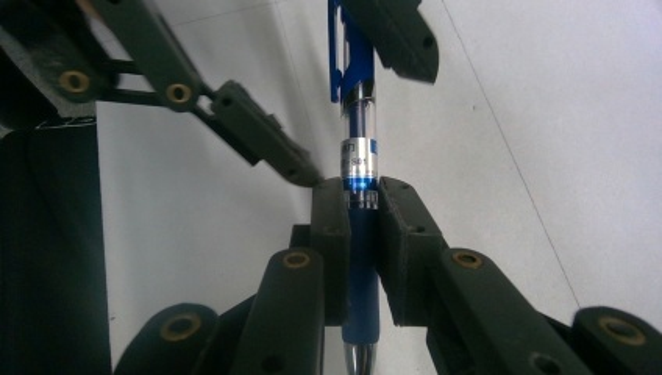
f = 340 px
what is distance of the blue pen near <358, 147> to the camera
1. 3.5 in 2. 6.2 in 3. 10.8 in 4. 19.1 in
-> 1
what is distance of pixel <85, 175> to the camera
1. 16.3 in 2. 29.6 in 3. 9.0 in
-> 3
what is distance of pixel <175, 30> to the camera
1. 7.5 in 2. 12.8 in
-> 1
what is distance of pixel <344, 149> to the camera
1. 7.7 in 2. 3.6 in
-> 2
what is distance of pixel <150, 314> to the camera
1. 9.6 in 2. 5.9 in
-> 2
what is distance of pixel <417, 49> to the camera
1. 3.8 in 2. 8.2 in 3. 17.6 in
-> 1
